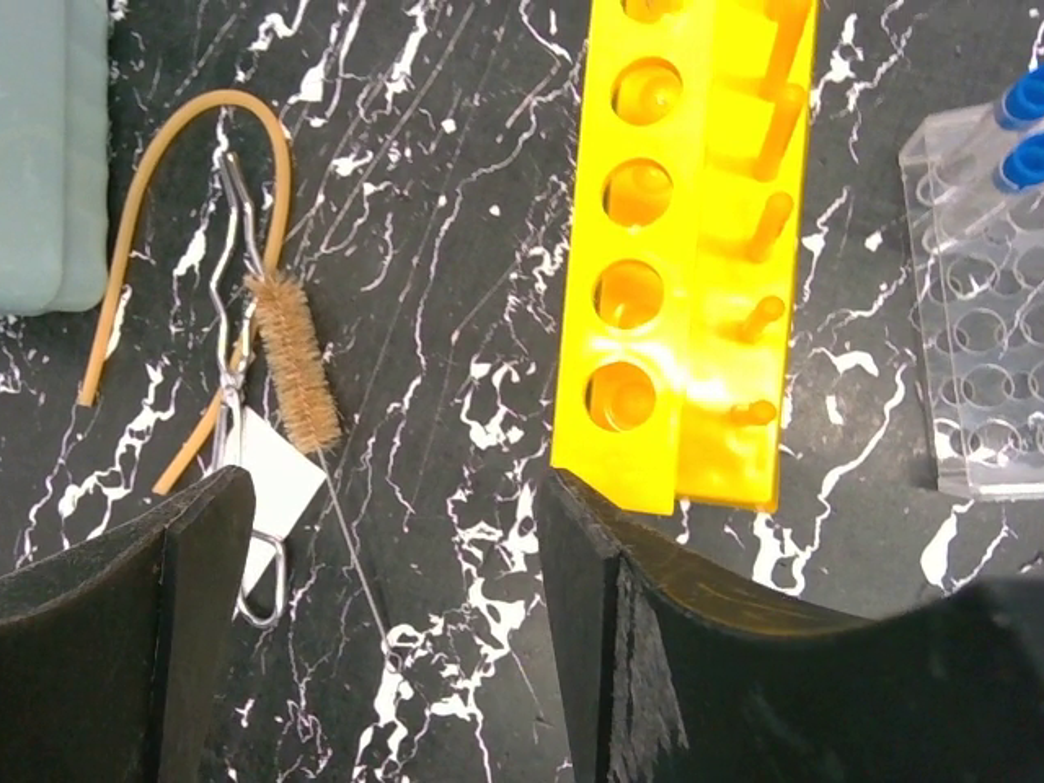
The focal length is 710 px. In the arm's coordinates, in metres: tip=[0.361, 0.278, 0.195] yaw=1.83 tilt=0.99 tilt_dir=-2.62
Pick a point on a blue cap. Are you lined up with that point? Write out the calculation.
Blue cap: pixel (1043, 90)
Going straight down, the gripper lands at: (552, 463)
Gap right in the picture ≈ 0.153 m
Gap up in the picture ≈ 0.103 m
Picture right, in the arm's axes = (cos(yaw), sin(yaw)) = (cos(1.83), sin(1.83)) = (-0.256, 0.967)
Picture up, in the arm's axes = (-sin(yaw), cos(yaw)) = (-0.967, -0.256)
Move = gap right × picture right + gap up × picture up = 0.153 × (-0.256, 0.967) + 0.103 × (-0.967, -0.256) = (-0.139, 0.122) m
Goal = tip + move = (0.361, 0.278) + (-0.139, 0.122) = (0.222, 0.400) m
Length of the move = √((-0.139)² + 0.122²) = 0.185 m
Lined up (within 0.02 m)? 0.185 ≥ 0.02, so no
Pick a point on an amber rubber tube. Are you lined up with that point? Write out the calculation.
Amber rubber tube: pixel (216, 98)
Going straight down, the gripper lands at: (552, 463)
Gap right in the picture ≈ -0.172 m
Gap up in the picture ≈ 0.193 m
Picture right, in the arm's axes = (cos(yaw), sin(yaw)) = (cos(1.83), sin(1.83)) = (-0.256, 0.967)
Picture up, in the arm's axes = (-sin(yaw), cos(yaw)) = (-0.967, -0.256)
Move = gap right × picture right + gap up × picture up = -0.172 × (-0.256, 0.967) + 0.193 × (-0.967, -0.256) = (-0.143, -0.216) m
Goal = tip + move = (0.361, 0.278) + (-0.143, -0.216) = (0.218, 0.062) m
Length of the move = √((-0.143)² + (-0.216)²) = 0.259 m
Lined up (within 0.02 m)? 0.259 ≥ 0.02, so no
